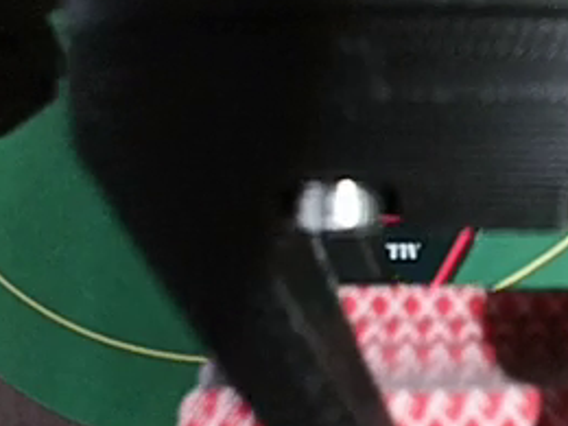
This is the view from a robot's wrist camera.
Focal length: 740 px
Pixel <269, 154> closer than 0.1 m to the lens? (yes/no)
Yes
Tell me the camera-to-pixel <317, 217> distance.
0.055 m
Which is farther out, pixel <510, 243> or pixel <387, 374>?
Pixel <510, 243>
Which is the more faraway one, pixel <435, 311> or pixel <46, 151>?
Pixel <46, 151>
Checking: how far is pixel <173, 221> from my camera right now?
0.052 m
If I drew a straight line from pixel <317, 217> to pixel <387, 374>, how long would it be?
0.027 m
